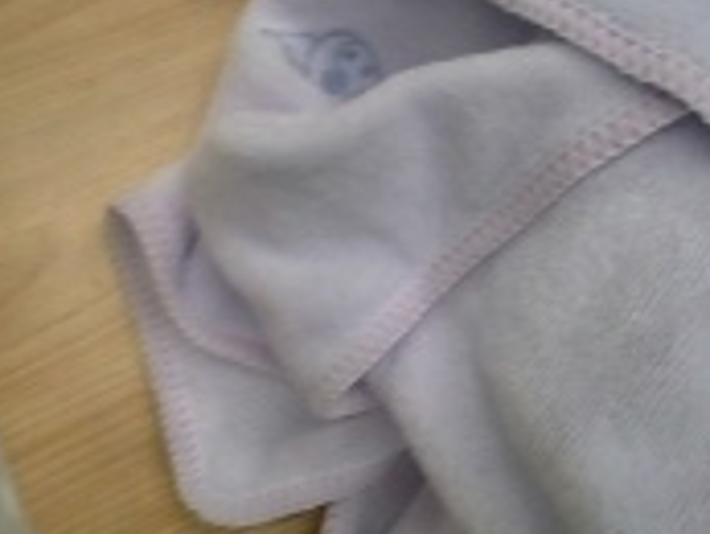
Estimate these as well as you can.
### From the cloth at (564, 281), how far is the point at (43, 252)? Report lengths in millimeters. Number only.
109

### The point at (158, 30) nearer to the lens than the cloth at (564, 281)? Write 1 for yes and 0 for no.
0

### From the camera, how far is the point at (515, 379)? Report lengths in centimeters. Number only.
15.8

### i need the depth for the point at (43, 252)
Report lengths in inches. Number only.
7.5

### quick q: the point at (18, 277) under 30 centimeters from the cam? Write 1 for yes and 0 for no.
1

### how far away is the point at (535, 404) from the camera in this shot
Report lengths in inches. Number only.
6.1

